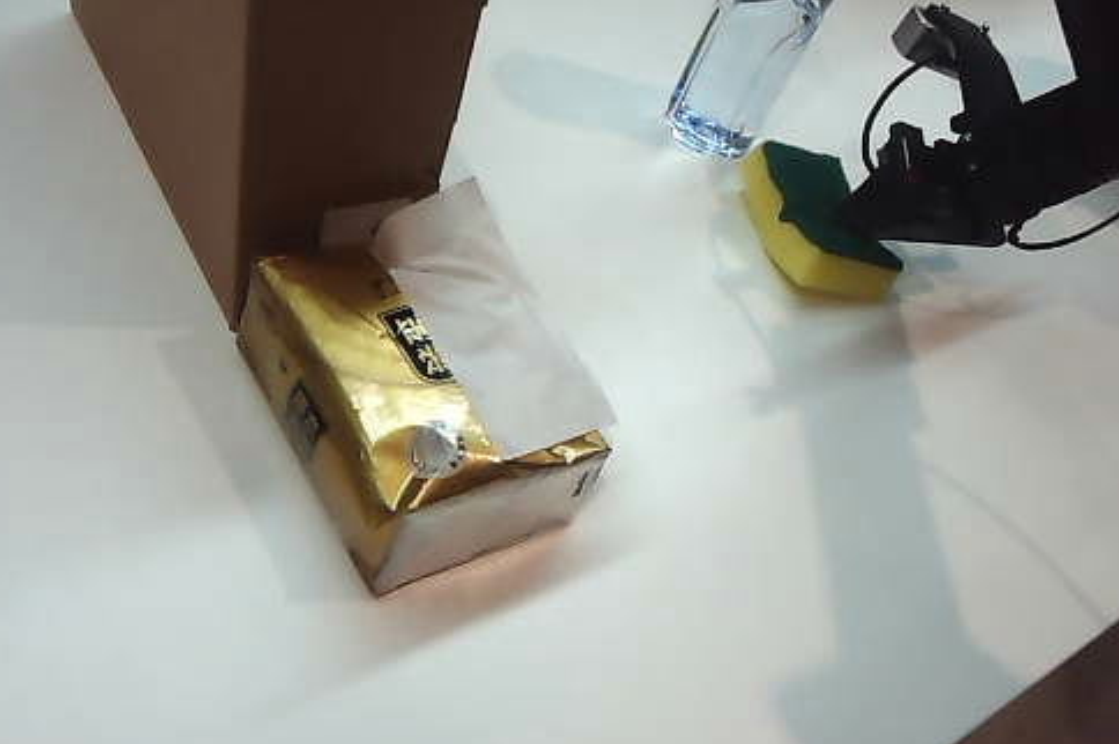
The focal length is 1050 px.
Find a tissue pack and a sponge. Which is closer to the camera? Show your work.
Tissue pack: at (417, 486), depth ≈ 38.2 cm
Sponge: at (791, 186), depth ≈ 63.3 cm
Compare the depths: 38.2 < 63.3
Closer: tissue pack
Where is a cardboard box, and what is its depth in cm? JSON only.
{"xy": [278, 1], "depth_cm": 34.9}
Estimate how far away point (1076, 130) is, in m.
0.531
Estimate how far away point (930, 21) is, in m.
0.595
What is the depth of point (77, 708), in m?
0.353
